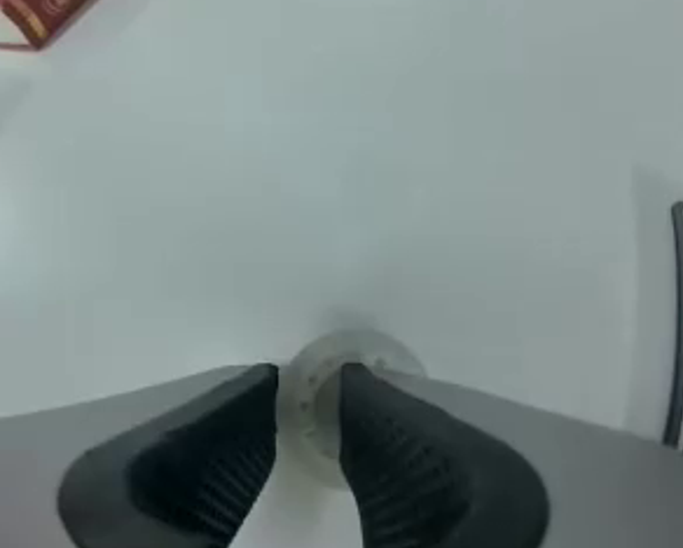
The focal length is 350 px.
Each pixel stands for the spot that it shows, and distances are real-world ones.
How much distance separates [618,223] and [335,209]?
0.119m

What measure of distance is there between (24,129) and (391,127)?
9.11 inches

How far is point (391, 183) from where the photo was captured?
0.140 metres

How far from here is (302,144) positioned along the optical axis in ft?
0.484

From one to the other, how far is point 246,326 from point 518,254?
0.342ft

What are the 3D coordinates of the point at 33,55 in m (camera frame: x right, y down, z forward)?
(-0.249, -0.165, 0.188)

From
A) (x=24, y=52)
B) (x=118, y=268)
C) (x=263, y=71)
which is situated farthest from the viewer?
(x=24, y=52)

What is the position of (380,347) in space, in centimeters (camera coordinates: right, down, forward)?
(1.4, 2.8, 13.5)

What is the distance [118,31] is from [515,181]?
270mm

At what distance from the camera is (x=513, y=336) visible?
0.122m

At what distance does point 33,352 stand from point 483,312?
0.188m

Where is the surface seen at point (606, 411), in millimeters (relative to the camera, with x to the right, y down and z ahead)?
(94, 52, 112)

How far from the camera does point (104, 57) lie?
0.176 meters

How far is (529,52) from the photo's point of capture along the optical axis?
0.155 meters

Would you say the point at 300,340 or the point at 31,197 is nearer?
the point at 300,340

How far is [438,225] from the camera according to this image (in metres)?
0.134

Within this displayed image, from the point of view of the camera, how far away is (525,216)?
0.437 ft

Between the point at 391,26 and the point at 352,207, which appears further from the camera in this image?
the point at 391,26

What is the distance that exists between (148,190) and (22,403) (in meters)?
0.115

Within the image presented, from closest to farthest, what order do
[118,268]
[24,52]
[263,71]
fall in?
[118,268], [263,71], [24,52]

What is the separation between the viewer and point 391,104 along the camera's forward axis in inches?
5.92

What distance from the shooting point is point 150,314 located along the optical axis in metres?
0.131
